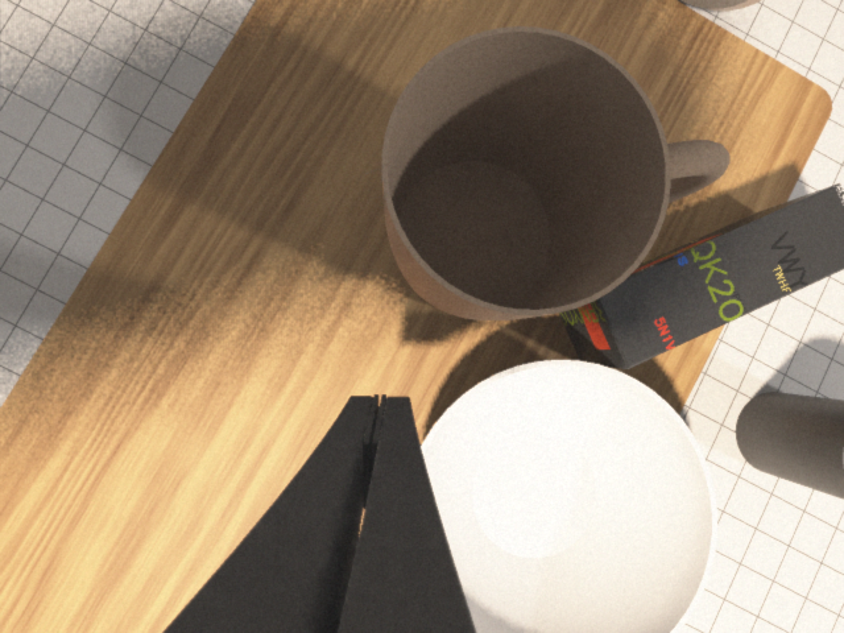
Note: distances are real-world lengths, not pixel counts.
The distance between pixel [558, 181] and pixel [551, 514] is 131mm.
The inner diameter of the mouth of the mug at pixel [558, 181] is 70mm.
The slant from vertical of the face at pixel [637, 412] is 32 deg.
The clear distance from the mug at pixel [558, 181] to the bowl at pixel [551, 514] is 16mm.
